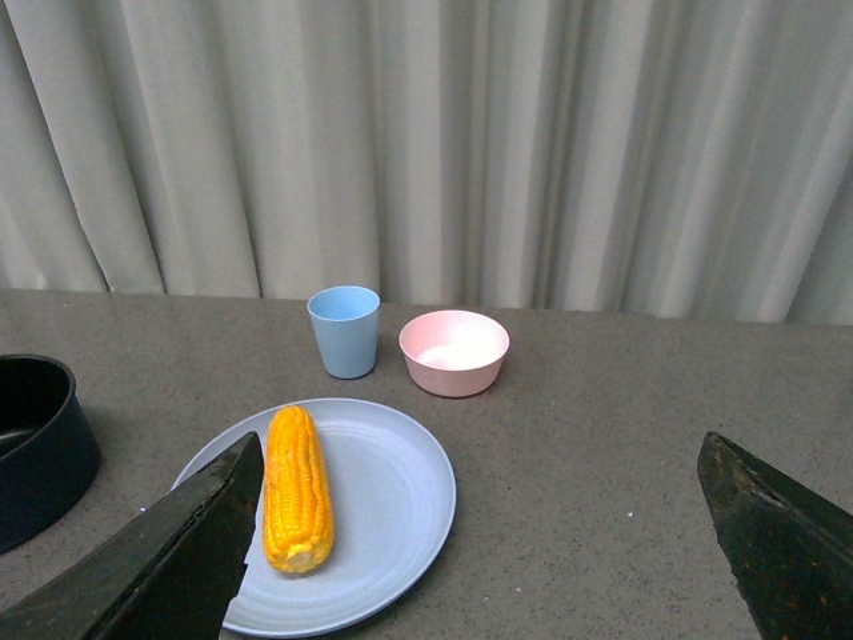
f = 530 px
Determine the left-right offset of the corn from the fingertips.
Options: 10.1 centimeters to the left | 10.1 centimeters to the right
10.1 centimeters to the left
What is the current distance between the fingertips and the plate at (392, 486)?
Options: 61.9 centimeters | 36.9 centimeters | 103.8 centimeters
36.9 centimeters
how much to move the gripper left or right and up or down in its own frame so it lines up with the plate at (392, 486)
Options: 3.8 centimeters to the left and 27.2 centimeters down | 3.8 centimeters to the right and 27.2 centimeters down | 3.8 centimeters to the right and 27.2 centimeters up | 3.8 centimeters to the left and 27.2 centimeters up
3.8 centimeters to the left and 27.2 centimeters down
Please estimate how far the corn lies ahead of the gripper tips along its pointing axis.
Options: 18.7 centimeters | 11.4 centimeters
18.7 centimeters
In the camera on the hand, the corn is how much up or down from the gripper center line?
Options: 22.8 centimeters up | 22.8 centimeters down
22.8 centimeters down
